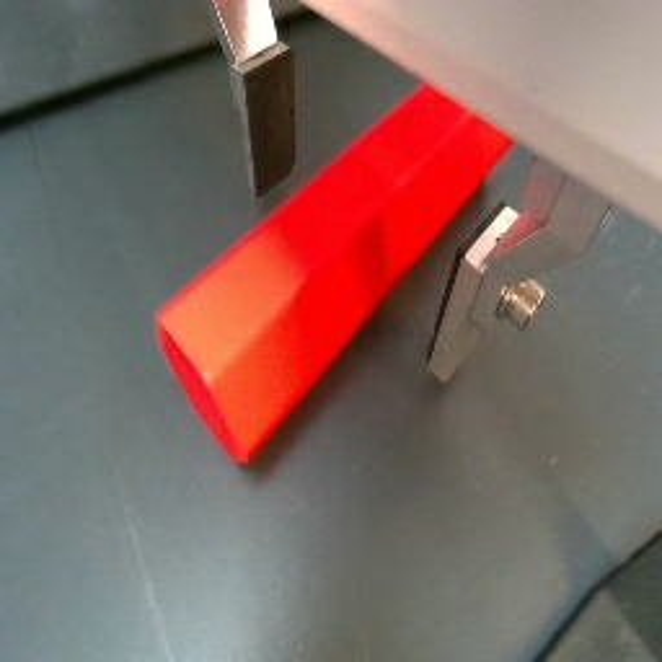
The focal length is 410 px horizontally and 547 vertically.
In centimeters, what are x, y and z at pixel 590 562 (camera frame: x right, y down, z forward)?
(7.5, 4.8, 11.2)

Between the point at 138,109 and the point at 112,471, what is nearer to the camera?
the point at 112,471

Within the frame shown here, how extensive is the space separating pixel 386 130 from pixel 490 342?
6.7 cm

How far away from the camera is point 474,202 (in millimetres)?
179

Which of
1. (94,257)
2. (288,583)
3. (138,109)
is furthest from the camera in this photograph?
(138,109)

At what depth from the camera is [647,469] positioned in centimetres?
12.5

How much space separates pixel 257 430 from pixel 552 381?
101 millimetres

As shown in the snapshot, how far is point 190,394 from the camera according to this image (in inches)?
4.89

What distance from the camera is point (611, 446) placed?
0.421 ft

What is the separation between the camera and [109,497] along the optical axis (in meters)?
0.118

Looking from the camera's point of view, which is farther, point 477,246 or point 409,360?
point 409,360

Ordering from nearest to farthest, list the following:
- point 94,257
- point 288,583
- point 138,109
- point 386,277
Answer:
point 288,583, point 386,277, point 94,257, point 138,109

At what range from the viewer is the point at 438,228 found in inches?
5.70

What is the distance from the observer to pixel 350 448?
0.414ft

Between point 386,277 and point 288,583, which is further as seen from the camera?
point 386,277

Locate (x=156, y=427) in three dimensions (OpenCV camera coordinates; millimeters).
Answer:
(-53, 22, 128)

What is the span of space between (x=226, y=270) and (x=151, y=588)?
6.7cm

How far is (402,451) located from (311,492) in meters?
0.030

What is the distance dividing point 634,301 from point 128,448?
0.187m

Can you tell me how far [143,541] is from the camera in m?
0.112

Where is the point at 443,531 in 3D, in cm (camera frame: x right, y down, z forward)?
(3.4, 4.2, 11.5)

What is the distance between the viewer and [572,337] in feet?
0.481

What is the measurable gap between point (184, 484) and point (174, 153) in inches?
4.82
